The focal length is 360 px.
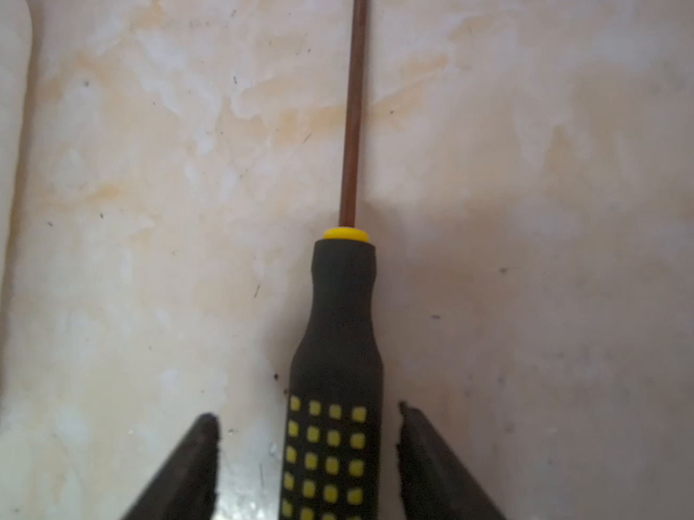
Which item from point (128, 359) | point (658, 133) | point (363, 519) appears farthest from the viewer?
point (128, 359)

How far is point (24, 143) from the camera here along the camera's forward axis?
145 mm

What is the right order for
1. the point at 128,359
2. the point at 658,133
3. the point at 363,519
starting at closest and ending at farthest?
the point at 363,519, the point at 658,133, the point at 128,359

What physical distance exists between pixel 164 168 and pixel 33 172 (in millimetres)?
70

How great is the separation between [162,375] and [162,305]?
0.076 ft

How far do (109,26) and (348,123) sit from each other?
12.4cm

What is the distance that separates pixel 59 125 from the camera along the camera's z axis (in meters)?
0.14

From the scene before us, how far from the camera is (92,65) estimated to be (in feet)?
0.47

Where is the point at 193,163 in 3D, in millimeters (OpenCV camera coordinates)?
(-58, -34, 129)

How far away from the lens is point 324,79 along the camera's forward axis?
0.12m

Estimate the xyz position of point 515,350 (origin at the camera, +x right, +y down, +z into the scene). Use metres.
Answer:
(0.046, 0.023, 0.107)

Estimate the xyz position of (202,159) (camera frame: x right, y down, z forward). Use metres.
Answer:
(-0.055, -0.036, 0.128)

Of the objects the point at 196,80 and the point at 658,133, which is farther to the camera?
the point at 196,80

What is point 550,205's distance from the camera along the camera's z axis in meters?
0.11

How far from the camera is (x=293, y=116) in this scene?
12.3 centimetres

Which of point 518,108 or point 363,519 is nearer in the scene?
point 363,519

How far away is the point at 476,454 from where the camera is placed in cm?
10.5

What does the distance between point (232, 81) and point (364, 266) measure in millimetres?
87

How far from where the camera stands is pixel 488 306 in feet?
0.36

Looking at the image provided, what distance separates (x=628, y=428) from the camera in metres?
0.10

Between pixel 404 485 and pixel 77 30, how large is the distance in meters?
0.21

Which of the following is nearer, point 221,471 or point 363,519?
point 363,519

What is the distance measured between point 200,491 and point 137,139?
0.12 metres
